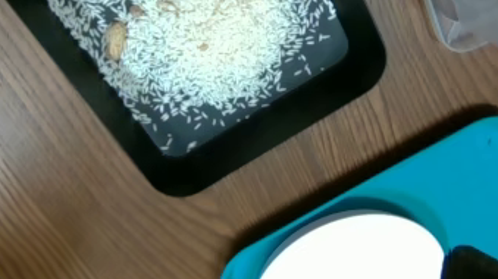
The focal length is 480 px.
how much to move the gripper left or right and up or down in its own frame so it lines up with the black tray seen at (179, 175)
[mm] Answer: Left 28 mm, then down 143 mm.
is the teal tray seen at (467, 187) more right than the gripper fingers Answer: Yep.
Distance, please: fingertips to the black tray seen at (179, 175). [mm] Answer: 272 mm.
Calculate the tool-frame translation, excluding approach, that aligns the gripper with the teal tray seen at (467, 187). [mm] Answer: Right 228 mm, then down 192 mm.
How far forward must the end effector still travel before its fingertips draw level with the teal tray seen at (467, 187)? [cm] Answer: 28.1 cm.
